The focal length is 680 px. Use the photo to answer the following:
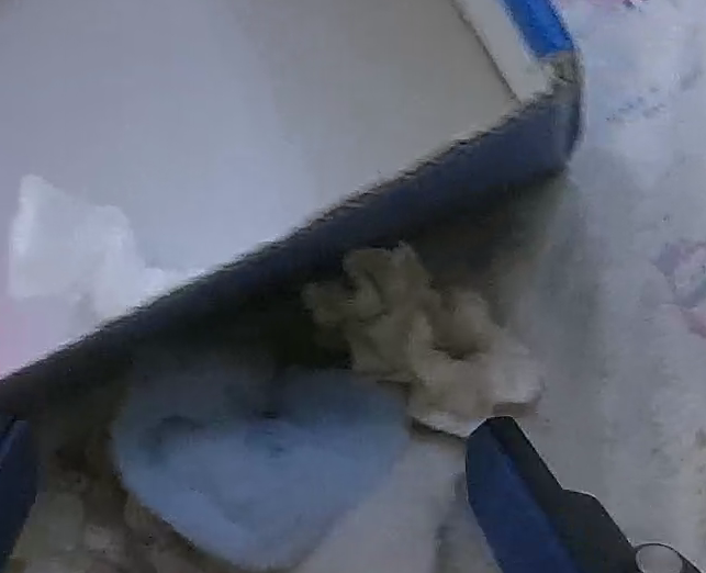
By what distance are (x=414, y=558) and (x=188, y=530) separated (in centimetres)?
5.3

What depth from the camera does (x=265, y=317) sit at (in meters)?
0.172

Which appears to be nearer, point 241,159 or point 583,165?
point 583,165

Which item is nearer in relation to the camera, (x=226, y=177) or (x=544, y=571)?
(x=544, y=571)

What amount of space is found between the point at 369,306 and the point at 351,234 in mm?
39

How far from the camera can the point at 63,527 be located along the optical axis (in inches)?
9.11

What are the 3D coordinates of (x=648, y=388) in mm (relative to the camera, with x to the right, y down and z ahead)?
(77, 26, 162)

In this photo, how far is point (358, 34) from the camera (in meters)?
0.211

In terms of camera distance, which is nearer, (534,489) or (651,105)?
(534,489)

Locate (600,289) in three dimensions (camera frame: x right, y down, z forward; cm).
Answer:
(6.7, 0.1, 17.4)

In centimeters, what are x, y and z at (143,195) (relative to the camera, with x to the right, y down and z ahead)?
(-7.6, -3.3, 23.7)

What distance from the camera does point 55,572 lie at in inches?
8.98

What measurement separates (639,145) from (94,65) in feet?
0.662

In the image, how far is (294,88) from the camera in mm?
218

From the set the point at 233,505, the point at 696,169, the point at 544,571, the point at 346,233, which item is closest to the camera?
the point at 544,571

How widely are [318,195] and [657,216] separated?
10.5 cm

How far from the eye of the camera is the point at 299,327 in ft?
0.569

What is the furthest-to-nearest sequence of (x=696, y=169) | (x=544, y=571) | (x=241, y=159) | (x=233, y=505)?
(x=241, y=159) → (x=696, y=169) → (x=233, y=505) → (x=544, y=571)

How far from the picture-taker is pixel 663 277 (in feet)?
0.544

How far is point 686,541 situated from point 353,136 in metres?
0.155

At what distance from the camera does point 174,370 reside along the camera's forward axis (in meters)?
0.156

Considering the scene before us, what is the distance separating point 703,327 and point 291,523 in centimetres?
11.3

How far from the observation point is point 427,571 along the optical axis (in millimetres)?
140
